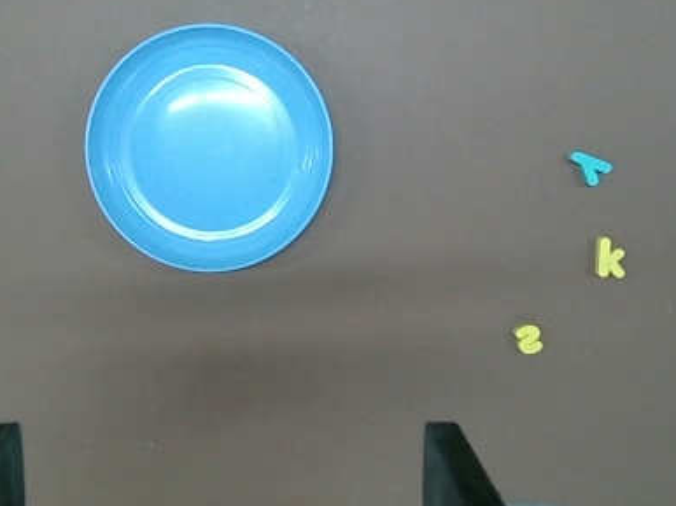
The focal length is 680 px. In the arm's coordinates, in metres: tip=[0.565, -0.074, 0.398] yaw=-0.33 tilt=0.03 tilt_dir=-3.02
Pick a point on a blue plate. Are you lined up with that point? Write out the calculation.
Blue plate: at (211, 147)
Where the gripper would land: (268, 207)
Error right in the image ≈ -0.047 m
Error up in the image ≈ 0.051 m
Image right, in the arm's axes = (cos(yaw), sin(yaw)) = (cos(-0.33), sin(-0.33)) = (0.946, -0.324)
Image up, in the arm's axes = (-sin(yaw), cos(yaw)) = (0.324, 0.946)
Move = error right × image right + error up × image up = -0.047 × (0.946, -0.324) + 0.051 × (0.324, 0.946) = (-0.028, 0.063) m
New position = tip + move = (0.565, -0.074) + (-0.028, 0.063) = (0.537, -0.011) m
Length of the move = √((-0.028)² + 0.063²) = 0.069 m
Lined up (within 0.02 m)? 0.069 ≥ 0.02, so no
